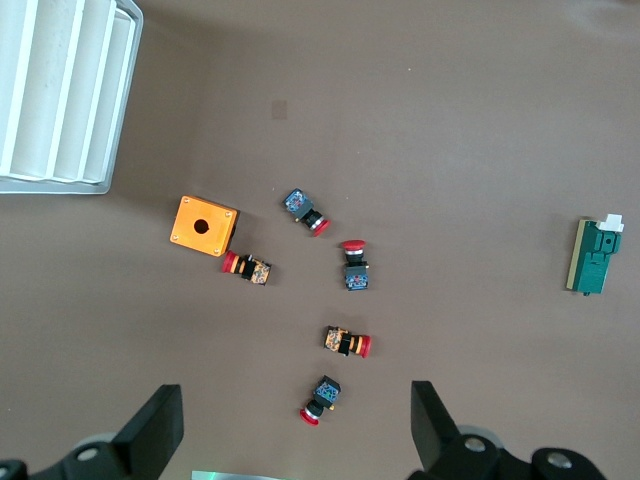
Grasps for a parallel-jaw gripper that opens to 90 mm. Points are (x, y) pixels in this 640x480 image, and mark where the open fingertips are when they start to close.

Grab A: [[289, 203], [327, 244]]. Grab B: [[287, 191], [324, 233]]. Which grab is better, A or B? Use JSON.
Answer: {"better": "B", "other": "finger_hits_object"}

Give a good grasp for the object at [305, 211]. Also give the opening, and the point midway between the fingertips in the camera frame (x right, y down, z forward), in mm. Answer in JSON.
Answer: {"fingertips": [[294, 224], [318, 200]], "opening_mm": 54, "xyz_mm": [-27, -52, 626]}

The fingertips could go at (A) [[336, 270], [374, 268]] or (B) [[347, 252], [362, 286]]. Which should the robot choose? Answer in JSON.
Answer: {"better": "A", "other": "finger_hits_object"}

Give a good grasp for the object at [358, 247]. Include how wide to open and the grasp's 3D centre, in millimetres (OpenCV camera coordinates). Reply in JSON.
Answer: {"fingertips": [[338, 265], [371, 263]], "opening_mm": 55, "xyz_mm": [53, 33, 640]}

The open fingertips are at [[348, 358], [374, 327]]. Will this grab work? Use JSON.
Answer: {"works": true}

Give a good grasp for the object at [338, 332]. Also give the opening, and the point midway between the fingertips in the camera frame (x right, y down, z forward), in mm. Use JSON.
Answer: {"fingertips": [[342, 356], [351, 325]], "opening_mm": 56, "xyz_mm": [40, 163, 656]}

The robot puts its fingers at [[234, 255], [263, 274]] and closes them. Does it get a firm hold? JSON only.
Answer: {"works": false, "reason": "too_narrow"}

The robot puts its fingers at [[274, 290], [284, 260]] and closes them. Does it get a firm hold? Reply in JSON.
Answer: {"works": false, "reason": "misses"}

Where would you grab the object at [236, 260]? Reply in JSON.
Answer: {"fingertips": [[243, 281], [255, 249]]}

